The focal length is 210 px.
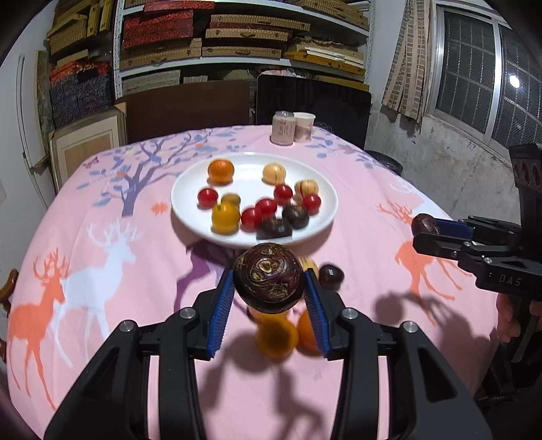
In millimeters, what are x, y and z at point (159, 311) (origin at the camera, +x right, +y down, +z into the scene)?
(-114, 93, 182)

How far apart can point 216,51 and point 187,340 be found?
145.8 cm

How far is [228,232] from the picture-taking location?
26.9 cm

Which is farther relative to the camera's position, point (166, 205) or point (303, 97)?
point (303, 97)

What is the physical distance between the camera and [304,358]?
163 millimetres

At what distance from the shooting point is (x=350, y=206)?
353 millimetres

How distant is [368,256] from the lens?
0.871 ft

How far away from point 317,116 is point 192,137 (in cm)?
112.2

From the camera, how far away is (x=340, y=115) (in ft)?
4.646

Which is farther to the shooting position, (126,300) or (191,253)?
(191,253)

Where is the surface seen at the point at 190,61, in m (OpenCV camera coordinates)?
(-0.485, -1.006, 0.942)

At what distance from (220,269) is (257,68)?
1498 mm

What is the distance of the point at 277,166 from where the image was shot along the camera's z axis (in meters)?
0.364

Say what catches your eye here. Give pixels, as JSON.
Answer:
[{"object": "white plate", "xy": [190, 217]}]

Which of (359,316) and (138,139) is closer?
(359,316)

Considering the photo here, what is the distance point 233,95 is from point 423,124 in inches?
54.13

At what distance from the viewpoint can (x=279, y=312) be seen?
0.354 ft

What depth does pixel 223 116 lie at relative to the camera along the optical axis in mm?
1237
